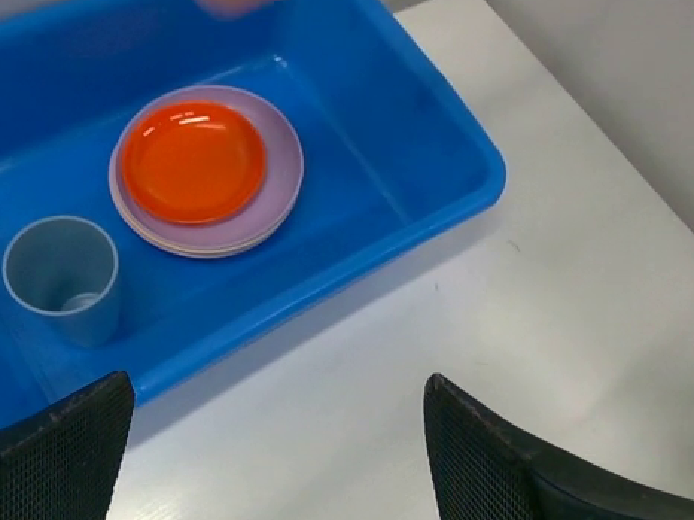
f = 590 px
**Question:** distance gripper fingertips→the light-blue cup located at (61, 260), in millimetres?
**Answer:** 430mm

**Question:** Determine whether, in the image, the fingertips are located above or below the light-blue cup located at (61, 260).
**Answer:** below

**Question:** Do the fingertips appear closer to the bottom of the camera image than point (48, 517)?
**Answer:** no

